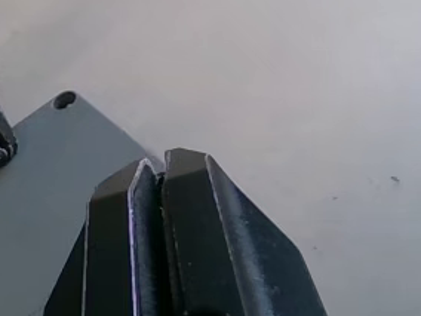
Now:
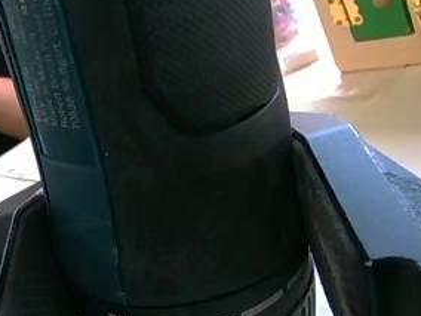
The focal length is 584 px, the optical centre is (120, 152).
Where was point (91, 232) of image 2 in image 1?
moved
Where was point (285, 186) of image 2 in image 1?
moved
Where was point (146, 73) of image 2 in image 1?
moved
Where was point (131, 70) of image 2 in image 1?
out of view
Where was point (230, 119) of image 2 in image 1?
moved
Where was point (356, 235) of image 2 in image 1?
on the gripper
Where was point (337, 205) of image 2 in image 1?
on the gripper
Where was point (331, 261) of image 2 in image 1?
on the gripper
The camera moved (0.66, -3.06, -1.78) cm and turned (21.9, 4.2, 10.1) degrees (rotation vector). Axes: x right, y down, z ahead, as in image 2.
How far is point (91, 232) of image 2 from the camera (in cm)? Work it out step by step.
Match in image 1: it moved, so can't triangulate
Depth ≈ 7.7 cm
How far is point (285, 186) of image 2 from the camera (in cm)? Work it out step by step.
Match in image 1: it moved, so can't triangulate
Depth ≈ 7.9 cm
